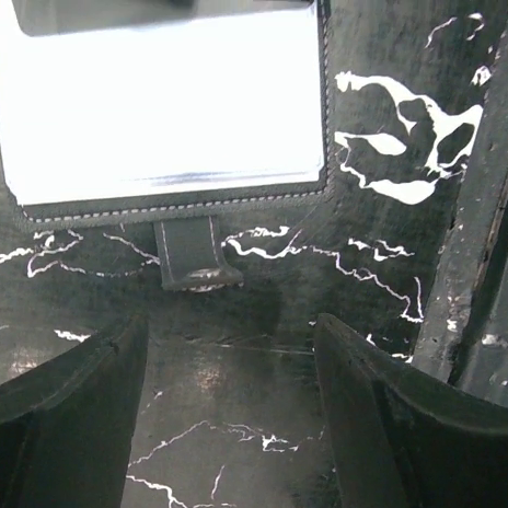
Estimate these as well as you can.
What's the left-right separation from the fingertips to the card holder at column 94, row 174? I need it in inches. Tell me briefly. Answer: About 1.5 inches to the left.
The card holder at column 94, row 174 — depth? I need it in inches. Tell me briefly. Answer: About 5.5 inches from the camera.
